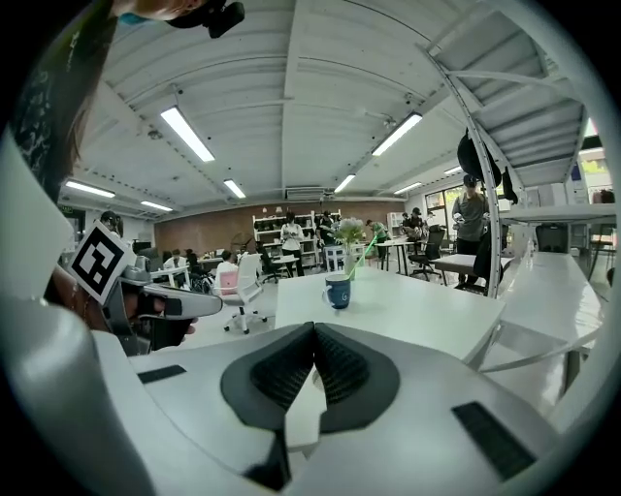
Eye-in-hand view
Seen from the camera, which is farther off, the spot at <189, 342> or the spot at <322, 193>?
My answer is the spot at <322, 193>.
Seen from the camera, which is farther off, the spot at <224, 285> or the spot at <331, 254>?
My answer is the spot at <331, 254>.
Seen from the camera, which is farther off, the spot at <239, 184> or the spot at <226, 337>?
My answer is the spot at <239, 184>.
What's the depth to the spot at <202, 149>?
About 5.8 ft.
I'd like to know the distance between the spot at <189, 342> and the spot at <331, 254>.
11.1 ft
